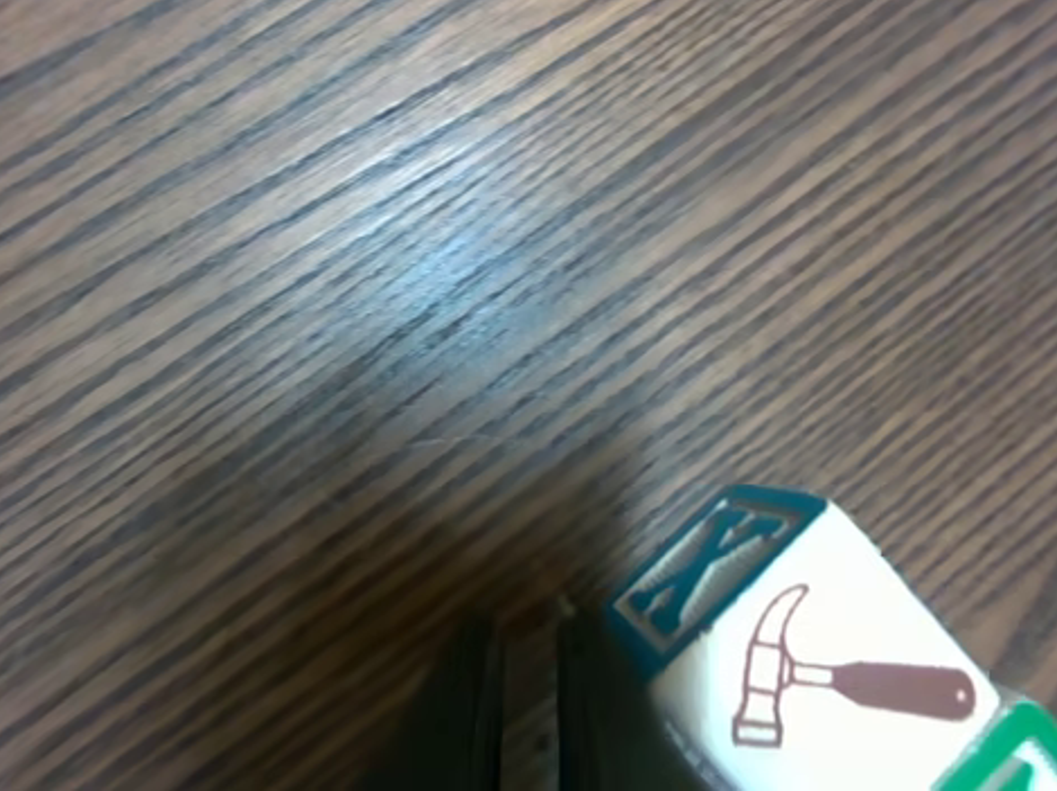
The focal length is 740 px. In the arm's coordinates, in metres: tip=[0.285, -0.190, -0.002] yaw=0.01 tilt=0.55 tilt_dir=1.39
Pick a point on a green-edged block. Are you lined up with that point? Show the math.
Green-edged block: at (1037, 756)
Where the gripper would land: (509, 630)
Error right in the picture ≈ 0.054 m
Error up in the picture ≈ -0.007 m
Picture right, in the arm's axes = (cos(yaw), sin(yaw)) = (cos(0.01), sin(0.01)) = (1.000, 0.010)
Picture up, in the arm's axes = (-sin(yaw), cos(yaw)) = (-0.010, 1.000)
Move = error right · picture right + error up · picture up = 0.054 · (1.000, 0.010) + (-0.007) · (-0.010, 1.000) = (0.054, -0.006) m
Goal = tip + move = (0.285, -0.190) + (0.054, -0.006) = (0.339, -0.196) m
Distance to move = √(0.054² + (-0.006)²) = 0.054 m
Lined up (within 0.02 m)? 0.054 ≥ 0.02, so no
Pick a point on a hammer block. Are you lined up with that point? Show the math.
Hammer block: at (805, 654)
Where the gripper would land: (509, 630)
Error right in the picture ≈ 0.029 m
Error up in the picture ≈ 0.005 m (as if seen from straight overhead; perspective puts the point's pixel below the landing spot)
Picture right, in the arm's axes = (cos(yaw), sin(yaw)) = (cos(0.01), sin(0.01)) = (1.000, 0.010)
Picture up, in the arm's axes = (-sin(yaw), cos(yaw)) = (-0.010, 1.000)
Move = error right · picture right + error up · picture up = 0.029 · (1.000, 0.010) + 0.005 · (-0.010, 1.000) = (0.029, 0.005) m
Goal = tip + move = (0.285, -0.190) + (0.029, 0.005) = (0.314, -0.185) m
Distance to move = √(0.029² + 0.005²) = 0.029 m
Lined up (within 0.02 m)? 0.029 ≥ 0.02, so no
